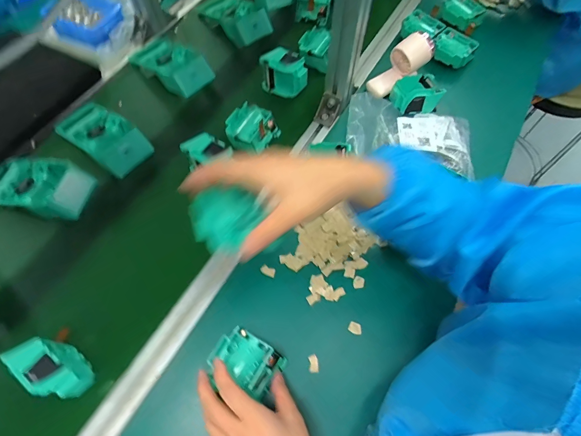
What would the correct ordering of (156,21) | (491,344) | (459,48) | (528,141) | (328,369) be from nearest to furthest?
(491,344), (328,369), (459,48), (156,21), (528,141)

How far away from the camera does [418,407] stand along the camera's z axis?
0.283 m

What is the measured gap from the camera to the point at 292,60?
60.9cm

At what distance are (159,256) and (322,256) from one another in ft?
0.894

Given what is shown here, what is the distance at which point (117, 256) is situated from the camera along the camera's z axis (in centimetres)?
55.3

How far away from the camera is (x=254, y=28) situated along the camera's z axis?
0.714 m

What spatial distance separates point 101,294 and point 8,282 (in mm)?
125

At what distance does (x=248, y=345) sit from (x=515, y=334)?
0.935 ft

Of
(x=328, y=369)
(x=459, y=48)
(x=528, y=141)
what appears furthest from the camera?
(x=528, y=141)

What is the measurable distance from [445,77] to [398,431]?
2.058 ft

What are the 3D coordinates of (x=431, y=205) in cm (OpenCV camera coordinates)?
(14.7, -1.3, 35.8)

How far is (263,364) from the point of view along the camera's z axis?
1.345ft

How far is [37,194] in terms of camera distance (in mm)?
545

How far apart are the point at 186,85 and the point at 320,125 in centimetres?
26.3

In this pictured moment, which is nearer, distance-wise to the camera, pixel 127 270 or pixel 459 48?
pixel 127 270

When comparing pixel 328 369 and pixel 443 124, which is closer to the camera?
pixel 328 369

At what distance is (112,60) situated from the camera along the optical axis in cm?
69.6

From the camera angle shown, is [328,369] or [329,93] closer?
[328,369]

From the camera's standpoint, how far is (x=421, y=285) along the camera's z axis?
499mm

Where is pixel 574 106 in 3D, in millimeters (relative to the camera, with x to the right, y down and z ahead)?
(856, -337, 1042)

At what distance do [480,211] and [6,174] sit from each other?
0.702 m

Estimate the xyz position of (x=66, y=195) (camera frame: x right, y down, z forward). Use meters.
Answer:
(-0.338, -0.034, 0.521)

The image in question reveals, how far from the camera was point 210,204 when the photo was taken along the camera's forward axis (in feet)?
1.108
